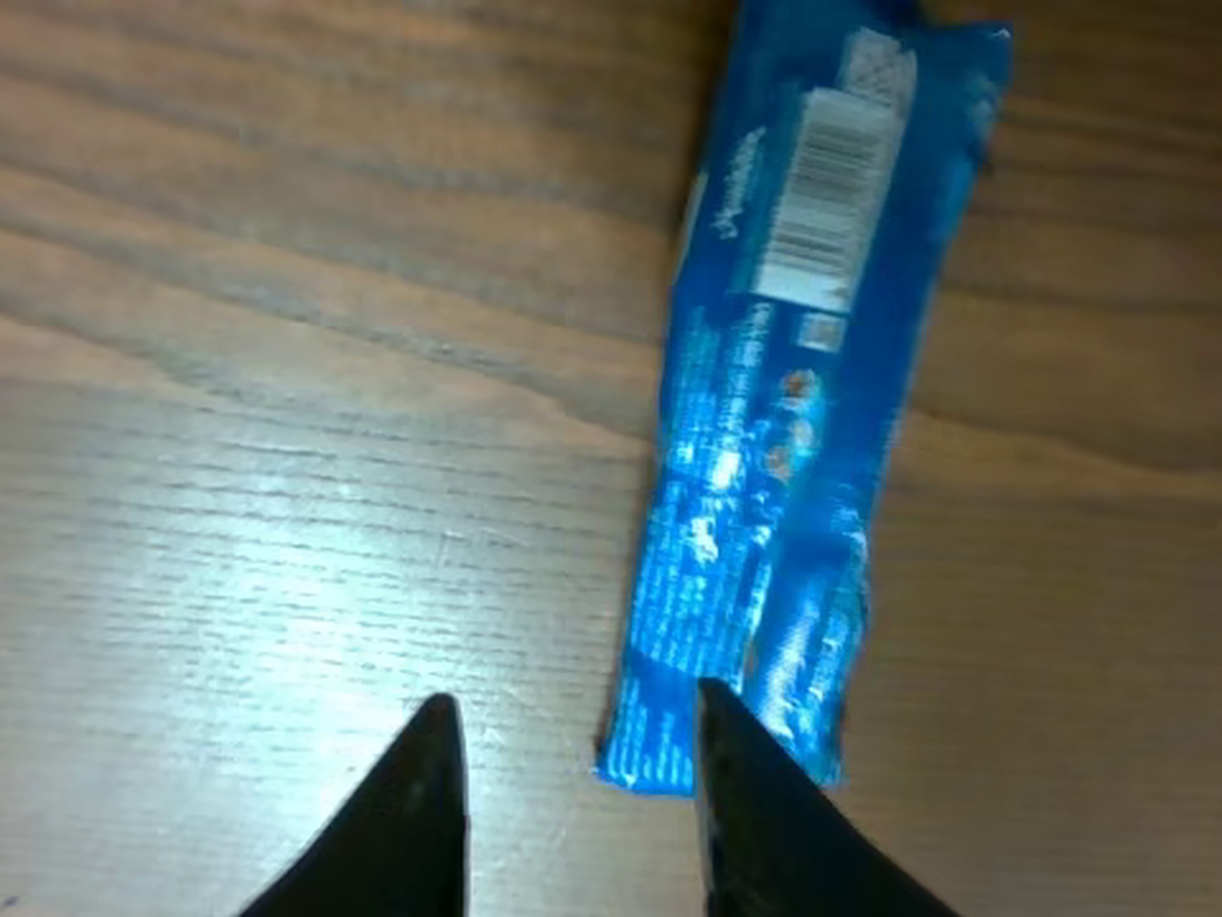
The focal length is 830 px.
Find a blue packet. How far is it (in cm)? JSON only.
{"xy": [856, 103], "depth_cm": 15.4}
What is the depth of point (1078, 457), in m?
0.199
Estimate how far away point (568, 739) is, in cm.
21.3
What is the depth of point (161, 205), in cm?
16.8
